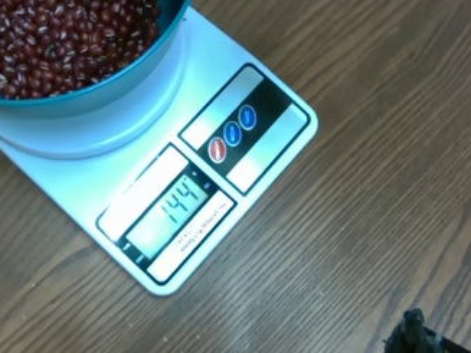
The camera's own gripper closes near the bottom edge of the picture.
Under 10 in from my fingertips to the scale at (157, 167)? Yes
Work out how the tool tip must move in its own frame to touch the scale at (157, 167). 0.3 in left; 1.8 in down; 7.3 in forward
